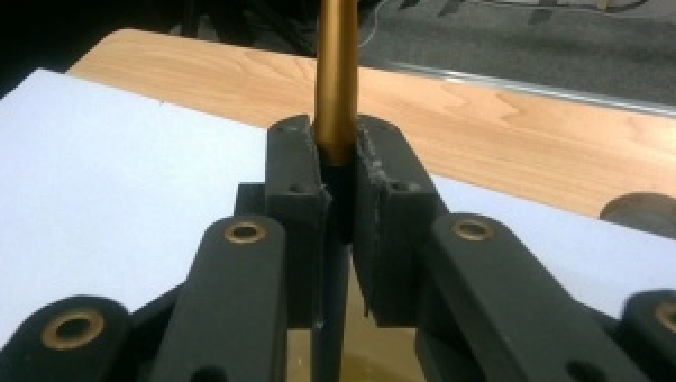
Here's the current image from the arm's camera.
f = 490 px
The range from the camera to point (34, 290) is 31 cm.
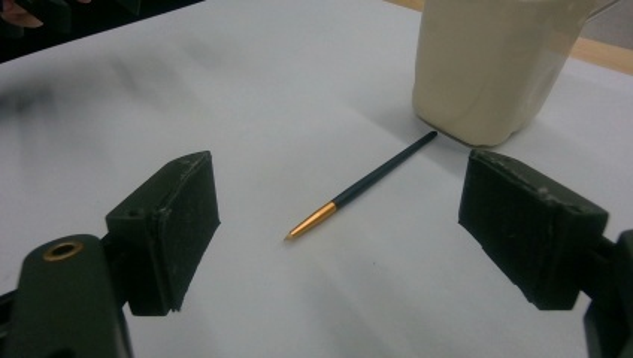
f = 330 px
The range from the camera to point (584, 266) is 7 cm.
